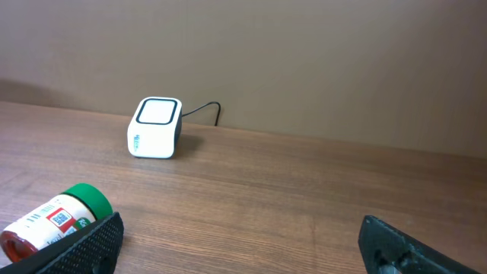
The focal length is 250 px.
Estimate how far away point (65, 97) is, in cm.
67.2
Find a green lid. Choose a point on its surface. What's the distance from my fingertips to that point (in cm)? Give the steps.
Where the fingertips would meet: at (240, 227), depth: about 9.5 cm
Green lid: at (84, 191), depth: about 28.7 cm
Forward = object depth - fingertip depth = 28.7 - 9.5 = 19.2 cm
Right of the fingertips: about -18.4 cm
Down from the fingertips: about 3.0 cm
Straight-line distance = sqrt(forward^2 + right^2 + down^2) = sqrt(19.2^2 + (-18.4)^2 + 3.0^2) = 26.8 cm
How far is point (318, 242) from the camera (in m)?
0.328
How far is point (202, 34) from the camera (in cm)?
55.3
